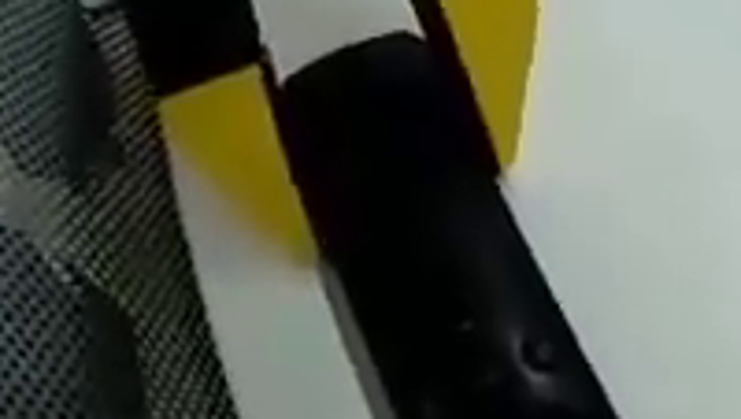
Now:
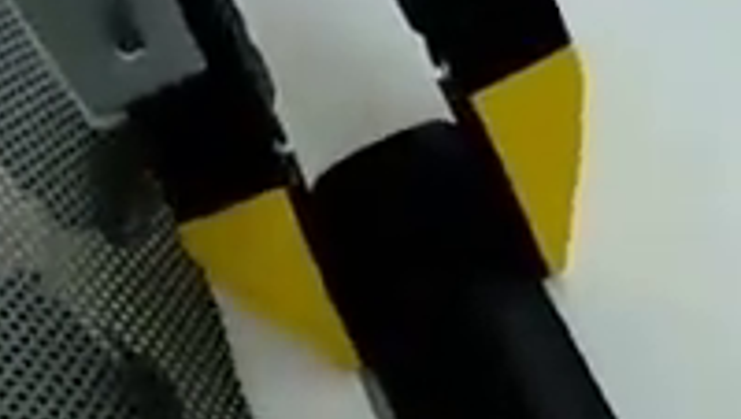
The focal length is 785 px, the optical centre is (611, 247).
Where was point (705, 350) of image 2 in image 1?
[647, 259]
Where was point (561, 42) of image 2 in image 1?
out of view
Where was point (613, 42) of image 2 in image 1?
out of view
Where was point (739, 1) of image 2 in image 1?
out of view
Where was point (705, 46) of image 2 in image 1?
out of view
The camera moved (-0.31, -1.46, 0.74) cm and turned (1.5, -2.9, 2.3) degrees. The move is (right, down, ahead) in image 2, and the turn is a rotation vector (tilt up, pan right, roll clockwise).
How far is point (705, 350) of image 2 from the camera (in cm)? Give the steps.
In image 1: (647, 259)
Lens distortion: small
With the camera's turn undone = (647, 259) rotated by (-1.5, 2.9, -2.3) degrees = (688, 277)
Shift in y = 277 − 350 = -73 px
Pixels from centre = 277 − 247 = 30 px
Depth = (focal length × move down − pixels from centre × move ahead) / shift = (785 × (-1.46) − 30 × 0.74) / (-73) = (-1146.1 − 22.2) / (-73) = -1168.3 / (-73) = 16.0 cm
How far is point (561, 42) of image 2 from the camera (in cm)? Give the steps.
In image 1: out of view, so can't triangulate
Depth by eye ≈ 12.7 cm
